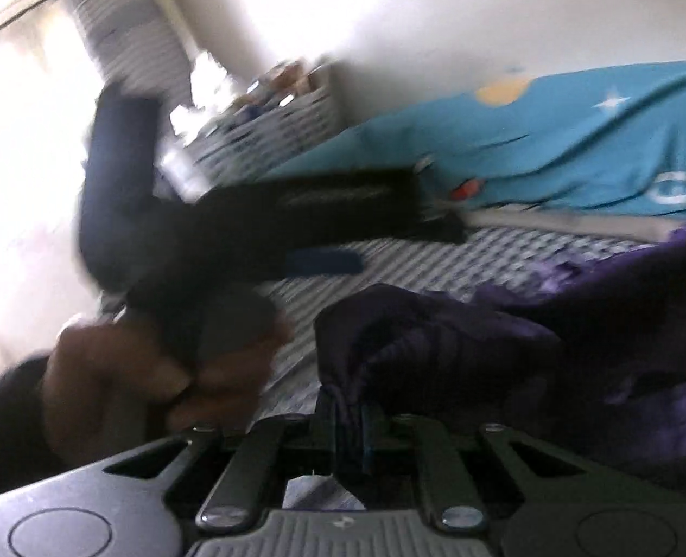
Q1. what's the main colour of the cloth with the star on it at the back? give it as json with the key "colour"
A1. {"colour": "blue"}

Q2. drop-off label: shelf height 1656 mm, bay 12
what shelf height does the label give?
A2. the label gives a shelf height of 1656 mm.

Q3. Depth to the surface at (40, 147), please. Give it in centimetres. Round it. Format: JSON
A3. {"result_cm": 168}

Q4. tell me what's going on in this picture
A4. a gripper is holding up some dark fabric over a patterned bed, while a hand on the left holds a blurry dark device.

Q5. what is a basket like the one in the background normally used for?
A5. it's normally used for storing or carrying things.

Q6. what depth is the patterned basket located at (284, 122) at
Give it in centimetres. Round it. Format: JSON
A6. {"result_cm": 78}

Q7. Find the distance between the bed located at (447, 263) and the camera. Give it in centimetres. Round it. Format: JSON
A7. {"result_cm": 49}

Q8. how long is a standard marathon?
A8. a standard marathon is about 42.2 kilometres long.

